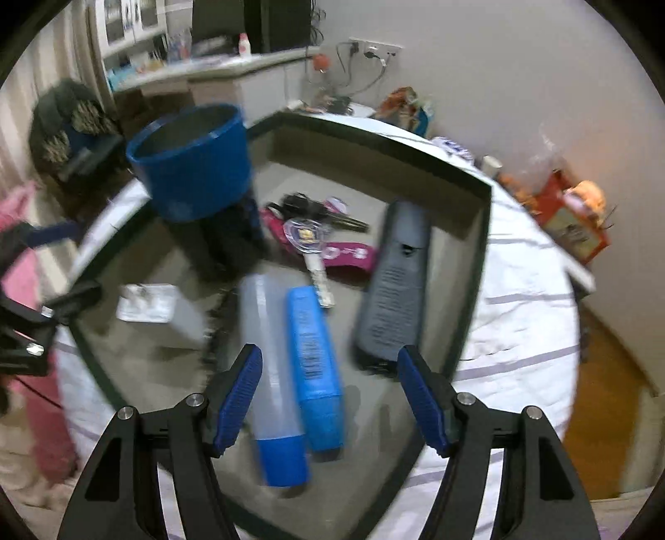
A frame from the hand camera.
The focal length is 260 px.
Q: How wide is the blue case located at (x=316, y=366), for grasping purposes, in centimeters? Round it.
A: Around 2 cm
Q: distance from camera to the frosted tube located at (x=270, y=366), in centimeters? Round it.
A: Around 12 cm
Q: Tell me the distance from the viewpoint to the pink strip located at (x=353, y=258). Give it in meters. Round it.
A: Around 0.18 m
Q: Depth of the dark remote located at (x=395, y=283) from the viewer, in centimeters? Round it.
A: Around 16 cm
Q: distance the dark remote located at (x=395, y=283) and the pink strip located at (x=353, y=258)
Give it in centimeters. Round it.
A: Around 3 cm
